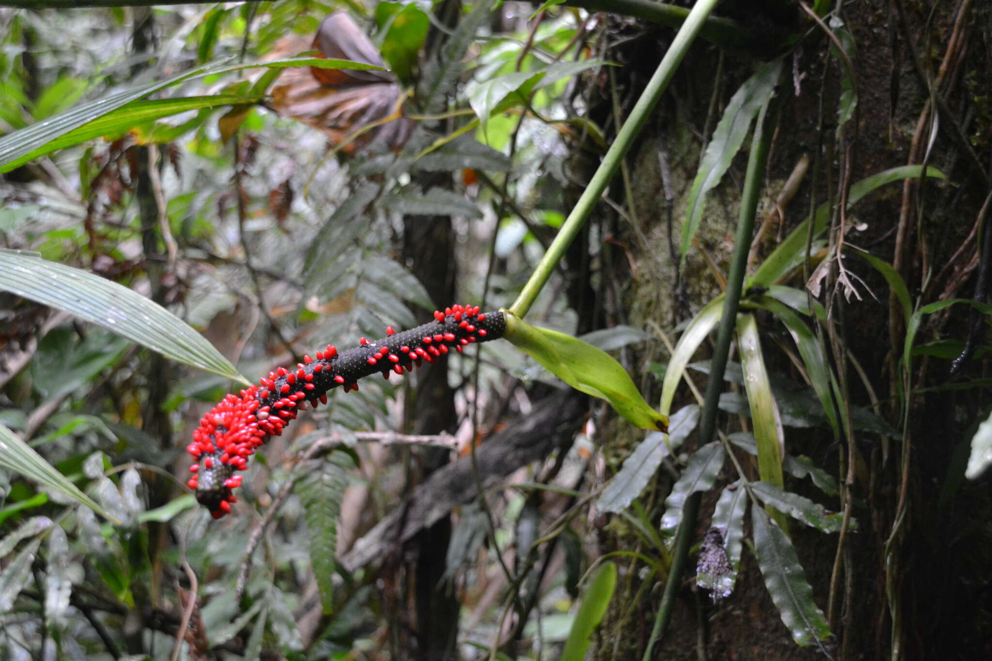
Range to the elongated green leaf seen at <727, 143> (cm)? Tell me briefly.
About 43.4 cm.

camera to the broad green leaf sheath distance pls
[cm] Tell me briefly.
The broad green leaf sheath sits about 36.7 cm away.

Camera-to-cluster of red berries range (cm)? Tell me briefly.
31.5 cm or so.

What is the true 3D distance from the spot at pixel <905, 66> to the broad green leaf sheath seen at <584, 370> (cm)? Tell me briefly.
It comes to 28.3 cm.

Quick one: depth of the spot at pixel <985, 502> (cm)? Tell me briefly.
Looks like 46.0 cm.

